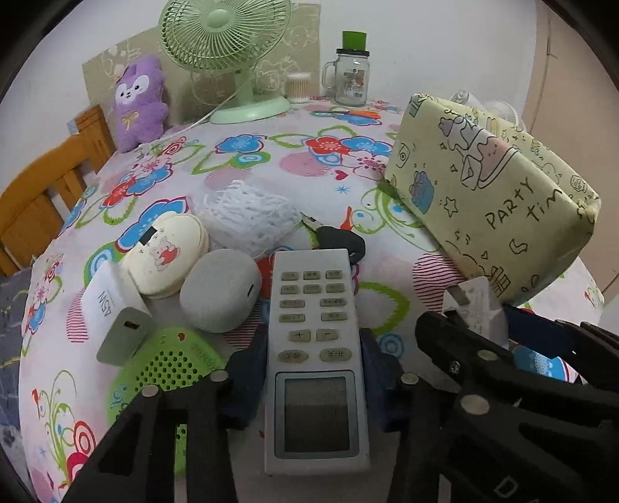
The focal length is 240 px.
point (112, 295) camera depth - 10 cm.
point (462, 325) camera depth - 8 cm.
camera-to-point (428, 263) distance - 16 cm.
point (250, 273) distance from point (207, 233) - 6 cm.
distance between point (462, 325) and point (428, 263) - 8 cm.
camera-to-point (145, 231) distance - 18 cm.
